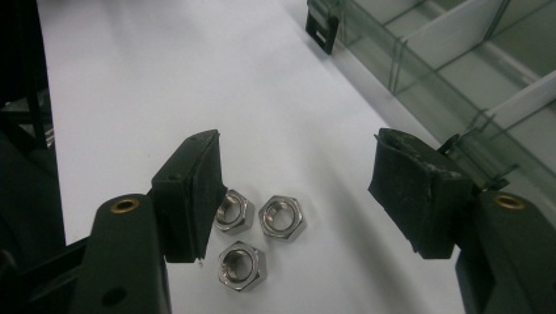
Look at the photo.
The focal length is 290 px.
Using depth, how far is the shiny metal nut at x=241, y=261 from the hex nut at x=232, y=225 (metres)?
0.018
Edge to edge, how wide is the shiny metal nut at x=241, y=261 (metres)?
0.021
